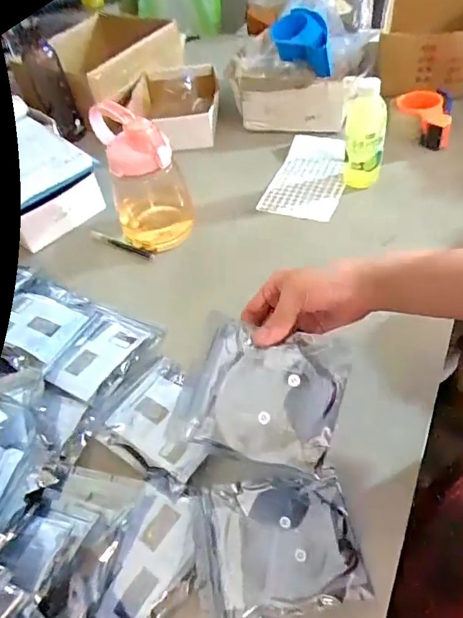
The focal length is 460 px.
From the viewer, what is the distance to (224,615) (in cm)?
39.5

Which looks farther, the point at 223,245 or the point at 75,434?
the point at 223,245

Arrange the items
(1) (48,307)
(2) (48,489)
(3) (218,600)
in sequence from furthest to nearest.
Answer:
1. (1) (48,307)
2. (2) (48,489)
3. (3) (218,600)

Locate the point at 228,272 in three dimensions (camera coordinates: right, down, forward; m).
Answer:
(-0.005, -0.059, 0.746)

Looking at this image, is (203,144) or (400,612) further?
(203,144)

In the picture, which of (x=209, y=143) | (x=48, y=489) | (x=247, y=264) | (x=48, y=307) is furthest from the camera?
(x=209, y=143)

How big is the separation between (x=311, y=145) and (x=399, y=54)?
28.5cm

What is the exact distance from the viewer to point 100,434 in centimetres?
52.1

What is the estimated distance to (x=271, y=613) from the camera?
1.284ft

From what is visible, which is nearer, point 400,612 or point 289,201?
point 400,612

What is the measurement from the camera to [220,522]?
440 millimetres

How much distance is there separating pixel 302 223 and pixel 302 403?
0.429 m

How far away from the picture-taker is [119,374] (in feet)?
1.867

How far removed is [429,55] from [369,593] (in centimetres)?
87.4

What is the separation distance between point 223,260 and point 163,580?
468mm

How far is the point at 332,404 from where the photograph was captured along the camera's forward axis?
0.385 m

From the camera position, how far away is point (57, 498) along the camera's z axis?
18.60 inches

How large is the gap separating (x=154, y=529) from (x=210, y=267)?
412mm

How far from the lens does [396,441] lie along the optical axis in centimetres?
48.7

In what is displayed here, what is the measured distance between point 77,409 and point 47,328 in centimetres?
12.8

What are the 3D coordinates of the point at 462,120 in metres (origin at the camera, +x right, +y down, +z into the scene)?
(0.399, -0.325, 0.795)

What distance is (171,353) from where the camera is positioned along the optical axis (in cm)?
58.9

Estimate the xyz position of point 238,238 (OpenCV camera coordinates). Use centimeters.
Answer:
(1.2, -11.6, 76.2)
